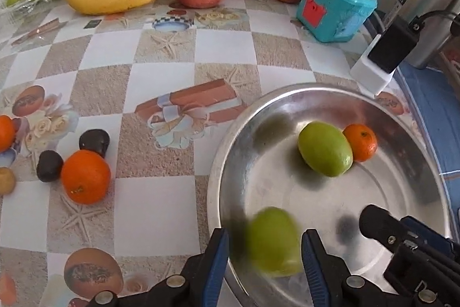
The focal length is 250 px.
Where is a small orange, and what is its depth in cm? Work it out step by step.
Position in the image: (359, 142)
Opposite edges: (355, 123), (369, 159)
Apparent size = sqrt((369 - 355)^2 + (159 - 123)^2) = 39 px
Actual size ≈ 3.5 cm
Distance = focal length * actual size / apparent size = 250 * 3.5 / 39 = 22.4 cm
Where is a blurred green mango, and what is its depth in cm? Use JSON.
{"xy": [274, 243], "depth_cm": 12.9}
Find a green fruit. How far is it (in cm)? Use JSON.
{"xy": [324, 149], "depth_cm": 19.2}
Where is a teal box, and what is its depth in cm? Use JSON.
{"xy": [334, 7], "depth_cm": 24.3}
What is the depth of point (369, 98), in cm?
22.9
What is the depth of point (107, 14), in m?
0.231
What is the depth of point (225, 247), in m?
0.109
